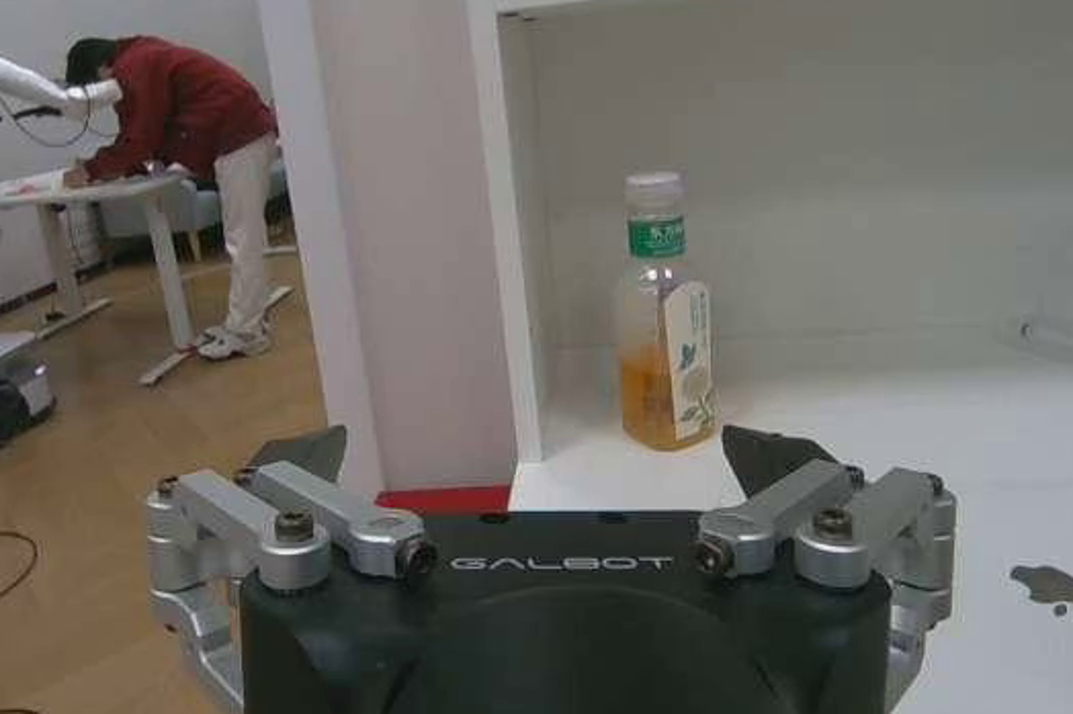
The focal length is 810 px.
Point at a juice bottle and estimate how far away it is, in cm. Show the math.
Position in the image: (662, 301)
Endpoints: (653, 175), (671, 448)
Apparent size = sqrt((671 - 653)**2 + (448 - 175)**2) = 274 px
Actual size ~ 20.3 cm
Depth = focal length * actual size / apparent size = 810 * 20.3 / 274 = 60.0 cm
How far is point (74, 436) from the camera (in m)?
2.61
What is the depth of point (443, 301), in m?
0.85
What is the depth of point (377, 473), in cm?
90.2
